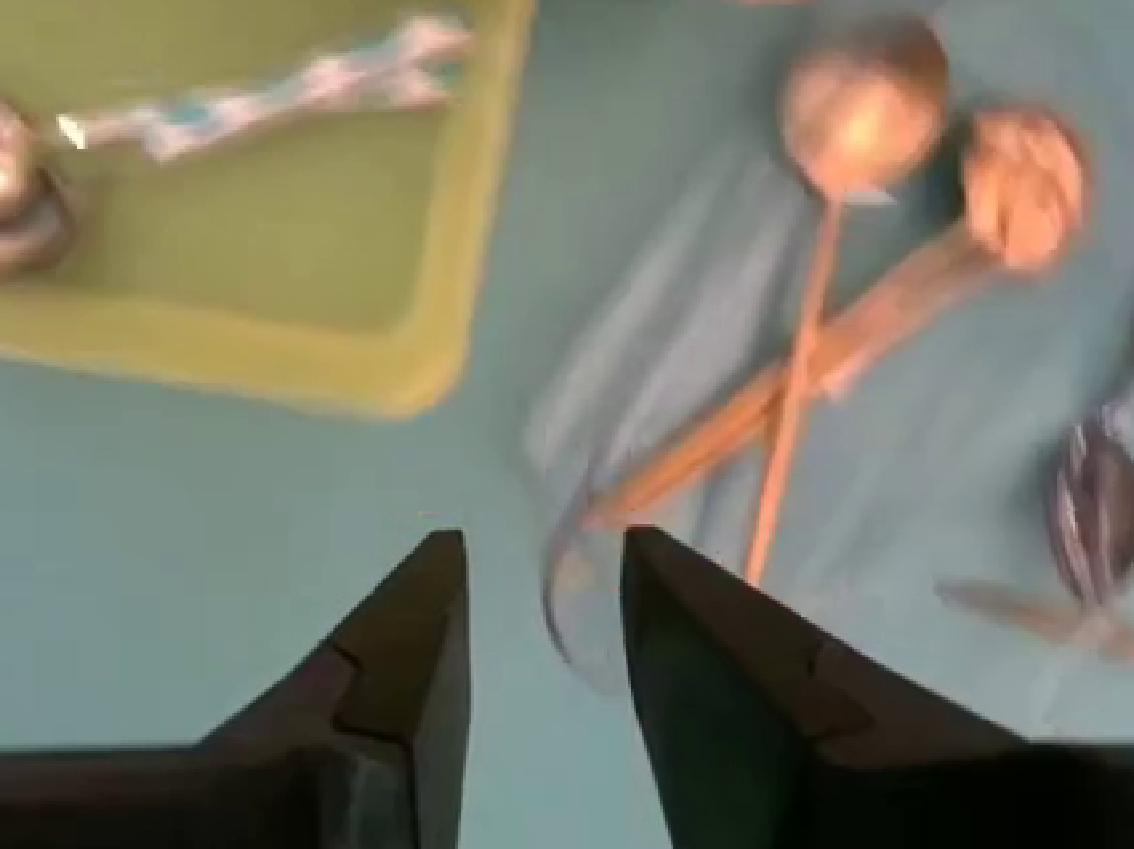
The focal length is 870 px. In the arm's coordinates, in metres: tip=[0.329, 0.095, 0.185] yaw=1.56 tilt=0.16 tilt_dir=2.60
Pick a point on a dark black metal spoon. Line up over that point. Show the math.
Dark black metal spoon: pixel (1095, 507)
Spot straight below the gripper: (444, 370)
Gap right in the picture ≈ 0.242 m
Gap up in the picture ≈ -0.053 m
Picture right, in the arm's axes = (cos(yaw), sin(yaw)) = (cos(1.56), sin(1.56)) = (0.011, 1.000)
Picture up, in the arm's axes = (-sin(yaw), cos(yaw)) = (-1.000, 0.011)
Move = gap right × picture right + gap up × picture up = 0.242 × (0.011, 1.000) + (-0.053) × (-1.000, 0.011) = (0.056, 0.241) m
Target = tip + move = (0.329, 0.095) + (0.056, 0.241) = (0.385, 0.336) m
Length of the move = √(0.056² + 0.241²) = 0.247 m
Lined up before moving (within 0.02 m)? 0.247 ≥ 0.02, so no
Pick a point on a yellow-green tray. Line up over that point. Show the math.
Yellow-green tray: pixel (267, 275)
Spot straight below the gripper: (444, 370)
Gap right in the picture ≈ -0.055 m
Gap up in the picture ≈ 0.031 m
Picture right, in the arm's axes = (cos(yaw), sin(yaw)) = (cos(1.56), sin(1.56)) = (0.011, 1.000)
Picture up, in the arm's axes = (-sin(yaw), cos(yaw)) = (-1.000, 0.011)
Move = gap right × picture right + gap up × picture up = -0.055 × (0.011, 1.000) + 0.031 × (-1.000, 0.011) = (-0.032, -0.055) m
Target = tip + move = (0.329, 0.095) + (-0.032, -0.055) = (0.297, 0.040) m
Length of the move = √((-0.032)² + (-0.055)²) = 0.064 m
Lined up before moving (within 0.02 m)? 0.064 ≥ 0.02, so no
